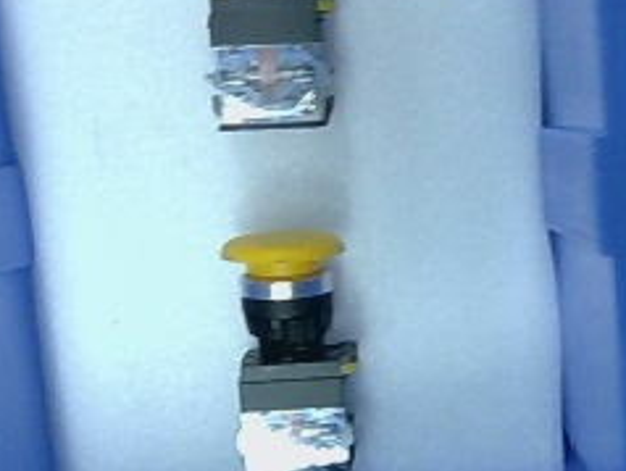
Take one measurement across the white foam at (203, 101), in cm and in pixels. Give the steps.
Physical size ≈ 16.8 cm
Opposite edges: (13, 119), (534, 72)
Apparent size = √((534 − 13)² + (119 − 72)²) = 523 px
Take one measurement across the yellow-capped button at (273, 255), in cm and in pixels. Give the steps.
Physical size ≈ 3.5 cm
Opposite edges: (227, 259), (343, 250)
Apparent size = √((343 − 227)² + (259 − 250)²) = 116 px
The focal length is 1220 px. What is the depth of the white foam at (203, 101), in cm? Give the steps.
Depth = focal length × physical size ÷ apparent size = 1220 × 16.8 ÷ 523 = 39.2 cm
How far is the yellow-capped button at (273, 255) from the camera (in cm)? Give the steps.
Depth = focal length × physical size ÷ apparent size = 1220 × 3.5 ÷ 116 = 36.8 cm
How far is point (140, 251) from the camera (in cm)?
40.0
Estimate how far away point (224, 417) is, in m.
0.410
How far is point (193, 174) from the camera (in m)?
0.396
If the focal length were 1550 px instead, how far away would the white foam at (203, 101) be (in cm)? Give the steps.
Depth = focal length × physical size ÷ apparent size = 1550 × 16.8 ÷ 523 = 49.8 cm
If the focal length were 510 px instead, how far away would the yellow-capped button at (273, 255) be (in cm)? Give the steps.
Depth = focal length × physical size ÷ apparent size = 510 × 3.5 ÷ 116 = 15.4 cm
